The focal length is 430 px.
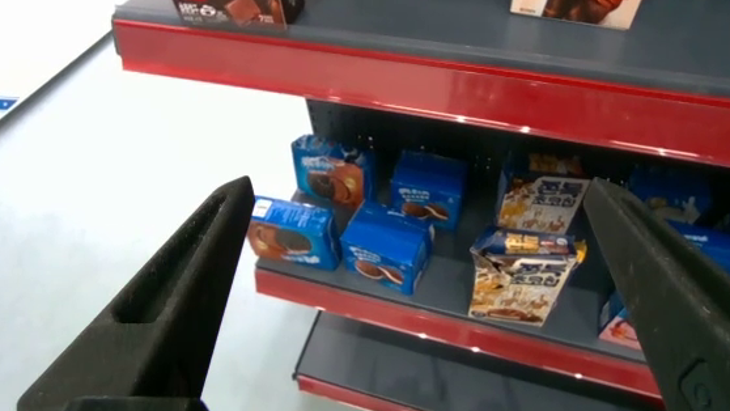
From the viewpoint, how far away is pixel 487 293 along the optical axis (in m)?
0.54

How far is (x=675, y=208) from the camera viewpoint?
579mm

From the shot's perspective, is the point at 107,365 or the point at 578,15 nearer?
the point at 107,365

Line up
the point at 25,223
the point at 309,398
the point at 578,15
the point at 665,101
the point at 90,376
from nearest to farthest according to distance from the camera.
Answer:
the point at 90,376
the point at 665,101
the point at 578,15
the point at 309,398
the point at 25,223

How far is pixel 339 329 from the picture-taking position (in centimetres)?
102.7

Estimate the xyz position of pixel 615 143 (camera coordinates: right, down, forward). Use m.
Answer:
(0.167, -0.041, 0.275)

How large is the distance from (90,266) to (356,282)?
1239 mm

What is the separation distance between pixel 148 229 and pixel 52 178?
53.8 centimetres

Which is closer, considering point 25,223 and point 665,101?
point 665,101

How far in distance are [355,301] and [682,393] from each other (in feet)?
1.87

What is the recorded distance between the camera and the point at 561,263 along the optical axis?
1.549ft

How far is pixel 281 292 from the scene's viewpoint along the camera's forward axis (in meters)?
0.68

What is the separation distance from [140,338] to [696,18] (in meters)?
0.39

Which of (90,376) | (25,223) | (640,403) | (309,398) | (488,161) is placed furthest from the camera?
(25,223)

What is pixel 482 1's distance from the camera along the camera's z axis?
13.09 inches

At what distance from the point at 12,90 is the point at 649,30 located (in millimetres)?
2543

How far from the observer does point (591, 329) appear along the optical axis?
0.57m

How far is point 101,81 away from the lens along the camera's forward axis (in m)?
2.06

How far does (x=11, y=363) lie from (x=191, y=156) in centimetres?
87.0

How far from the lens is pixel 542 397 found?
2.913 ft

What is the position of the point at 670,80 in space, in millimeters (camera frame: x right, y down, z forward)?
(191, -78, 256)

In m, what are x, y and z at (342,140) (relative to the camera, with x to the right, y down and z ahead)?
(-0.040, -0.120, 0.797)

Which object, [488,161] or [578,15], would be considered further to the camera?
[488,161]
